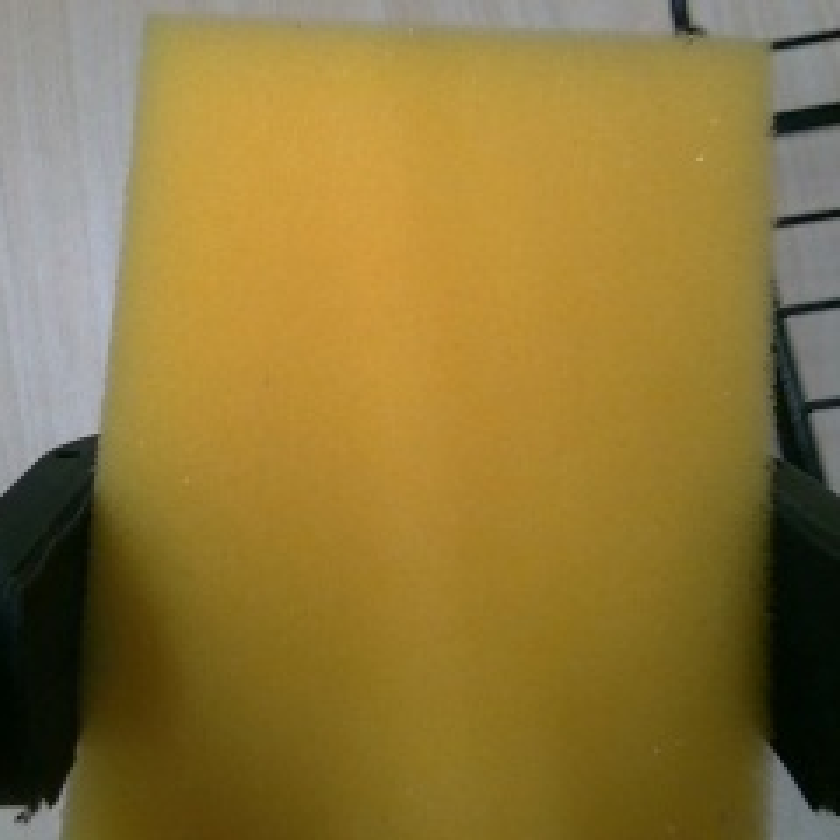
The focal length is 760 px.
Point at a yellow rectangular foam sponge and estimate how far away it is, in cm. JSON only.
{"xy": [428, 526], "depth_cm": 7.3}
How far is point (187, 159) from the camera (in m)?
0.077
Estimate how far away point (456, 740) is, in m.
0.072
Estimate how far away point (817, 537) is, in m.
0.070
